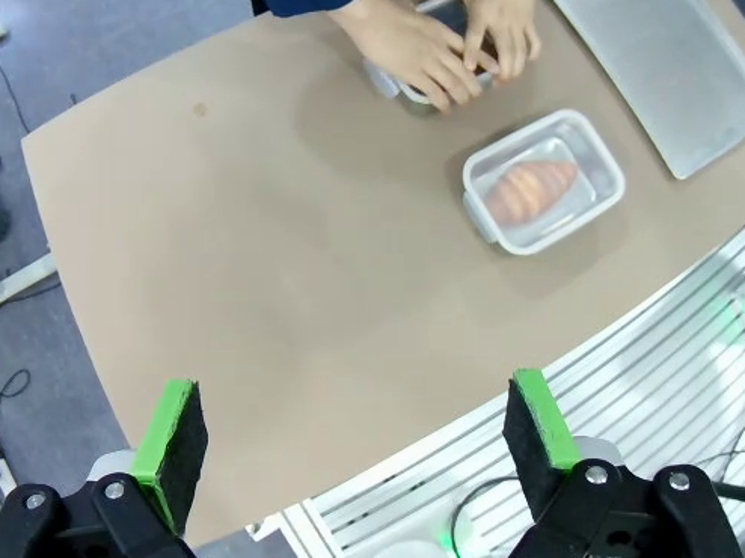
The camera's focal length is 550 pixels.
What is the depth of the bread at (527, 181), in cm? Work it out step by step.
Real size ~ 6.8 cm
Edges: (514, 165), (549, 209)
Apparent size = sqrt((549 - 514)**2 + (209 - 165)**2) = 56 px
Distance = focal length * real size / apparent size = 550 * 6.8 / 56 = 66.8 cm
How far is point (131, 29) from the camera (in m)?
1.70
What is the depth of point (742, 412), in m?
0.75
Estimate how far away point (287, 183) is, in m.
0.67
